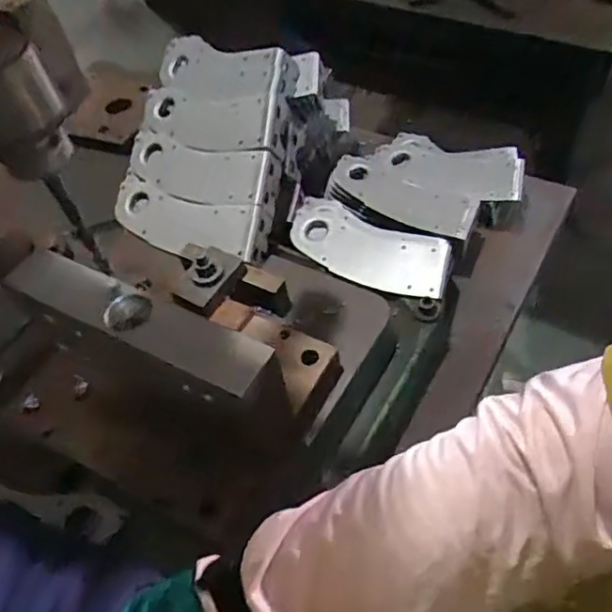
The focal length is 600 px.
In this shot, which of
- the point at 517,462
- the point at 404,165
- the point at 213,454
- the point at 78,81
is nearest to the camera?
the point at 517,462

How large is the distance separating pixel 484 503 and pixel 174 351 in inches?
8.34

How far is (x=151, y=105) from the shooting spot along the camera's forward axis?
27.63 inches

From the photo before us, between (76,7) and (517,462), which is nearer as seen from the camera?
(517,462)

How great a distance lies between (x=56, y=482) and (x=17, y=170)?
247mm

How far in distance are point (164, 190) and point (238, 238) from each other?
11.5 centimetres

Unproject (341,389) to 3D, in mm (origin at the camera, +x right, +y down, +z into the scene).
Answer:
(31, 72, 509)

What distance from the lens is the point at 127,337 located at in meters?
0.403

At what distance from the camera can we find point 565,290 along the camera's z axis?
5.172 feet

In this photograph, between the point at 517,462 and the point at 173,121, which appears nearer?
the point at 517,462

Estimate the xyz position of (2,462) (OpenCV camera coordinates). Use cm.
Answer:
(-23.9, 12.3, 47.9)

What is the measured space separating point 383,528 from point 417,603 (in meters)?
0.044

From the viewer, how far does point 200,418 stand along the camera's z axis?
0.464 metres

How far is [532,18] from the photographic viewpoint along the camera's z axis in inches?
36.94

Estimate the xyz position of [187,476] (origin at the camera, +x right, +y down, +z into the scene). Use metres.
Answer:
(-0.087, 0.126, 0.444)

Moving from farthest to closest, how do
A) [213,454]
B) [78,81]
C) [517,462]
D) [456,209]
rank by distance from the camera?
[78,81], [456,209], [213,454], [517,462]

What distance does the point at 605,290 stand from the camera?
1.572 meters

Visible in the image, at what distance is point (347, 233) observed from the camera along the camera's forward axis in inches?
24.62

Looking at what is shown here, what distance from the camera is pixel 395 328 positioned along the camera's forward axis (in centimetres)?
56.3

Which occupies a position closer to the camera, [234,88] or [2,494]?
[2,494]

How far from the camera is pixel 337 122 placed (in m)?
0.735

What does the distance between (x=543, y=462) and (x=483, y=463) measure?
1.17 inches

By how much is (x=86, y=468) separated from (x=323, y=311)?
0.762ft
